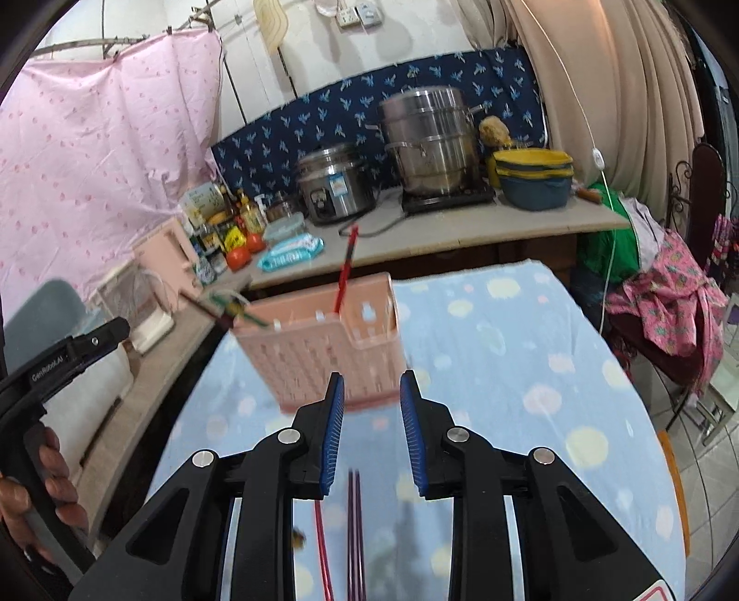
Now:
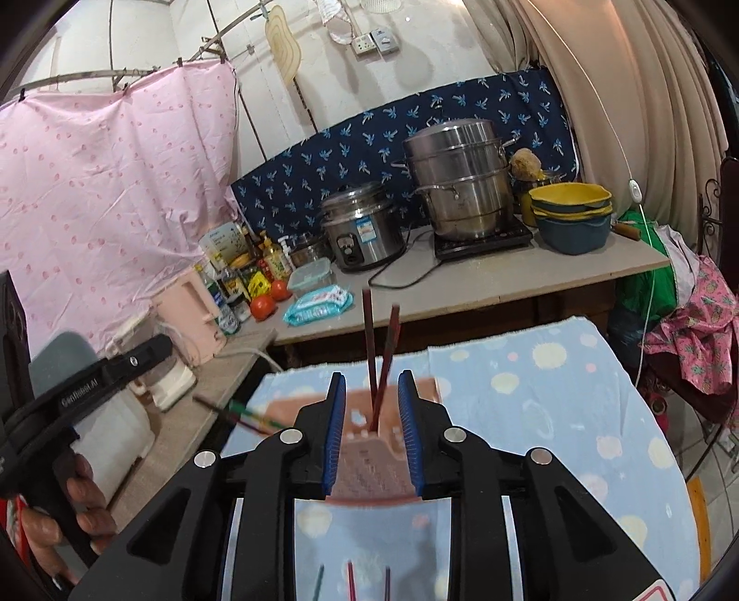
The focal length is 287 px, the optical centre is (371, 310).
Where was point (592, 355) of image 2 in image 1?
[545, 290]
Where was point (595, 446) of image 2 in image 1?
[547, 362]
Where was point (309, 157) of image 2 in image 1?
[288, 121]
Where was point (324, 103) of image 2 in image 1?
[306, 70]
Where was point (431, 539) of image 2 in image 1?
[391, 441]
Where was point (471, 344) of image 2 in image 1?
[431, 280]
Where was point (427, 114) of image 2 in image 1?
[402, 82]
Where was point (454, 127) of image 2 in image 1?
[425, 93]
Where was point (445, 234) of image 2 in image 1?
[413, 190]
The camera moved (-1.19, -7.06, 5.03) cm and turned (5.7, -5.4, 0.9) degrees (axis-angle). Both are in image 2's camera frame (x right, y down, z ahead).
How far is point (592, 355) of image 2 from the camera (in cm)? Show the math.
Same point in image 1: (545, 290)
Lens distortion: too large to triangulate
Depth by eye ≈ 35.5 cm
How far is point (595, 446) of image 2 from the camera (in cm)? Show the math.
Same point in image 1: (547, 362)
Lens distortion: too large to triangulate
Depth by eye ≈ 23.7 cm
